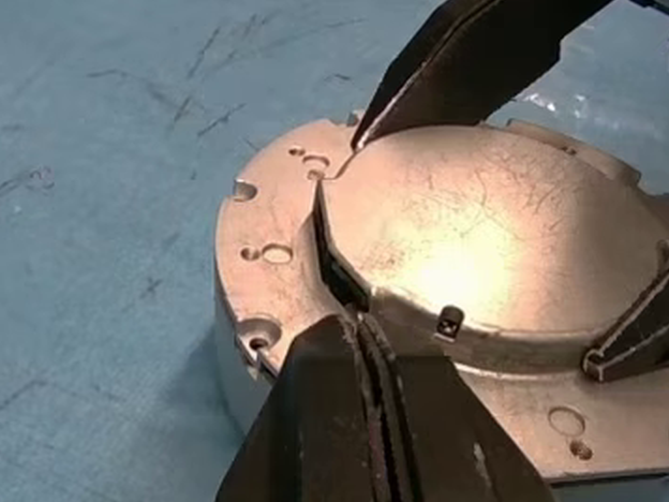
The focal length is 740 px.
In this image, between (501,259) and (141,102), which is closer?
(501,259)

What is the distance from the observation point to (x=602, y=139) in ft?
0.776

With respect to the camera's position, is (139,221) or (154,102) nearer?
(139,221)

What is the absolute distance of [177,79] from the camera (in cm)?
23.3

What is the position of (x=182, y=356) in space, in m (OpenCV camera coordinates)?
(-0.031, 0.022, 0.151)

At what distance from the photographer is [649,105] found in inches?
10.10

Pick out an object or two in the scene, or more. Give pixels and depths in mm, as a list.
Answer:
- lid [493,240]: 128 mm

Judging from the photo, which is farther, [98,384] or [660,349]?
[98,384]

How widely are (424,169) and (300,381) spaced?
0.235ft

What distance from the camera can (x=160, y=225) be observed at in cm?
18.0

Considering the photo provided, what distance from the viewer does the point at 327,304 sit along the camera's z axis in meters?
0.123

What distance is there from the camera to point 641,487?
0.106 meters

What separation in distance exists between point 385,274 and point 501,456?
5.2 centimetres

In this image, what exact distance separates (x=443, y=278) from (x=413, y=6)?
0.665 feet

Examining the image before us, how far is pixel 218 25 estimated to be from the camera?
0.264m

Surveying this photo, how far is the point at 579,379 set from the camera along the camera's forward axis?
4.55 inches

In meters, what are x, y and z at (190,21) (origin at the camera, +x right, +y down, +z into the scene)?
(-0.052, -0.082, 0.263)

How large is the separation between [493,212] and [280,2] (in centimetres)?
18.2
